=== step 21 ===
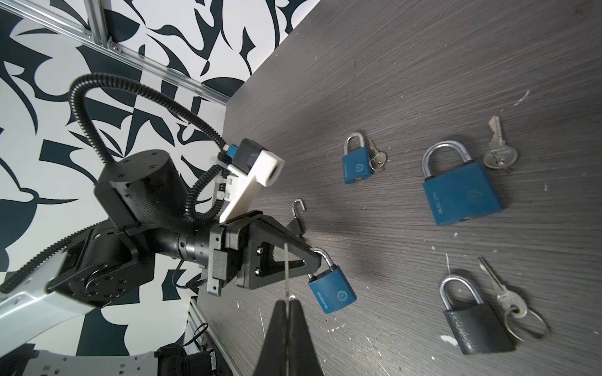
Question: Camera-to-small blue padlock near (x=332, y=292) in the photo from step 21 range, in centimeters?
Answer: about 21cm

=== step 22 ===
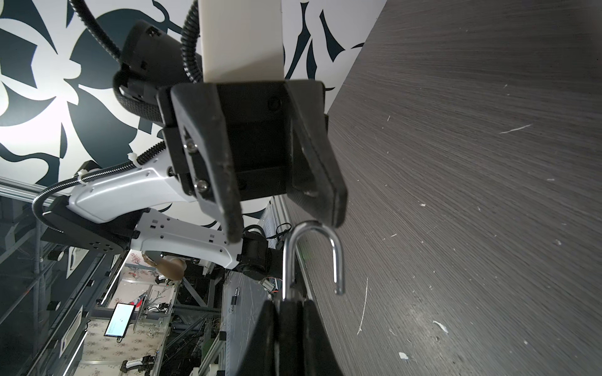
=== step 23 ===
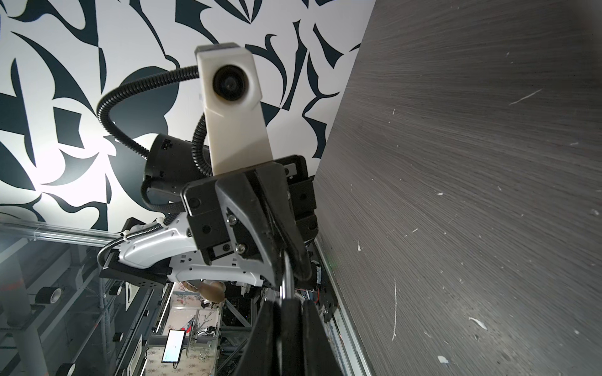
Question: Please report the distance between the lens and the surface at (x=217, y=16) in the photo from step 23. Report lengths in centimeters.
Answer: about 53cm

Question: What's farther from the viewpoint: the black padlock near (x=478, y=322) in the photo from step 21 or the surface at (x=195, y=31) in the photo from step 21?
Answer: the surface at (x=195, y=31) in the photo from step 21

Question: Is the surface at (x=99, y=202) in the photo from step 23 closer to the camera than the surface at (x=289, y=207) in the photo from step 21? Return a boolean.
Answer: false

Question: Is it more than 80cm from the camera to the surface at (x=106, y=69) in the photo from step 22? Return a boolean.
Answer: false

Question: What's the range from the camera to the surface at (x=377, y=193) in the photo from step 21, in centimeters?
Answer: about 25cm

